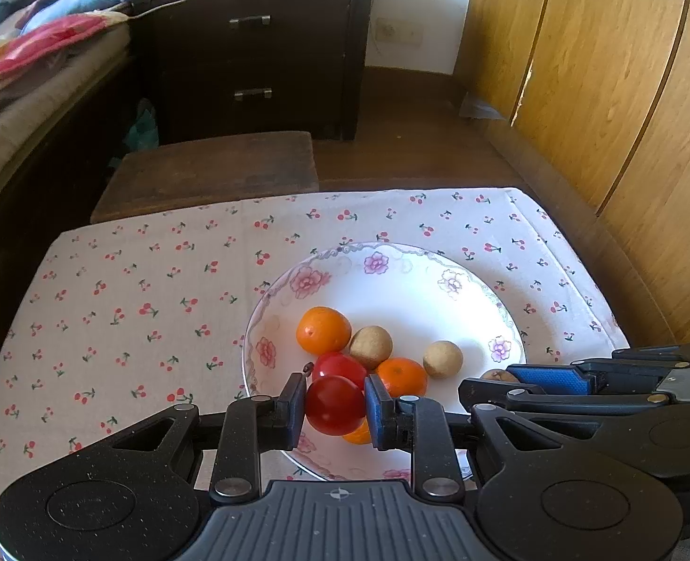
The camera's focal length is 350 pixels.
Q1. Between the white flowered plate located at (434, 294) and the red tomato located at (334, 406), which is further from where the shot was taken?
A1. white flowered plate

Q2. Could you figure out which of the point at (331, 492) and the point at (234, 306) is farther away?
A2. point at (234, 306)

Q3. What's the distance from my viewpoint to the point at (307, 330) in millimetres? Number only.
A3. 225

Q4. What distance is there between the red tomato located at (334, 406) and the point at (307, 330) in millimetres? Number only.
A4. 93

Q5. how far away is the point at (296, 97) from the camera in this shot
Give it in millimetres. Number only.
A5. 829

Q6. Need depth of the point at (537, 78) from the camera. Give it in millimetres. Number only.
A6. 753

